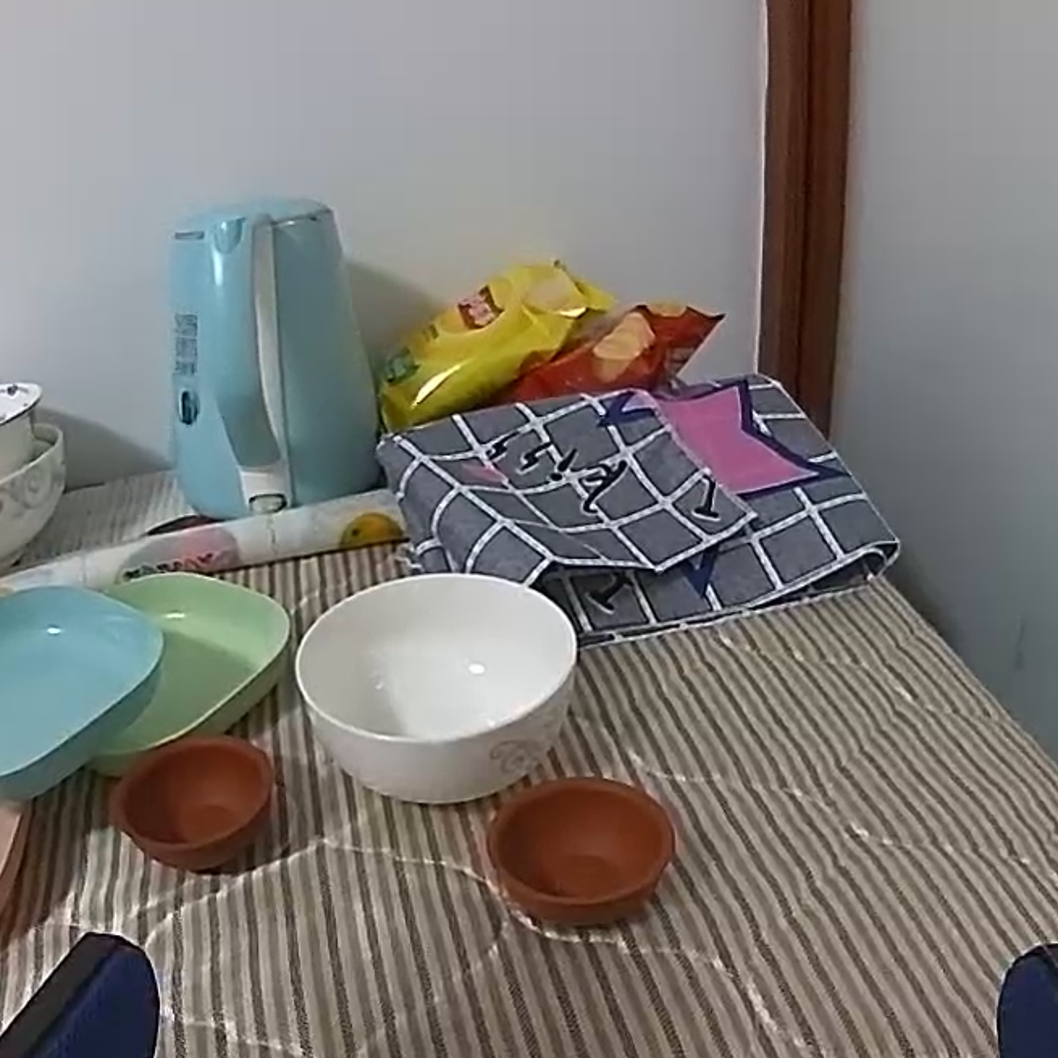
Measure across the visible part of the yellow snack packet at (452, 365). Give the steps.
True size ≈ 16.7 cm
Opposite edges: (383, 417), (574, 276)
Apparent size = √((574 - 383)² + (417 - 276)²) = 237 px
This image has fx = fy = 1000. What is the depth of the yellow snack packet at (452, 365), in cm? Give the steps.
Distance from the camera = focal length × true size / apparent size = 1000 × 16.7 / 237 = 70.5 cm
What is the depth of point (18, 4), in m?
0.510
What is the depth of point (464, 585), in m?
0.473
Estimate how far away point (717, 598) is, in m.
0.556
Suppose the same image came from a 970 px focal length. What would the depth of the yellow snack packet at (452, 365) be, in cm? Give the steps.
Distance from the camera = focal length × true size / apparent size = 970 × 16.7 / 237 = 68.4 cm
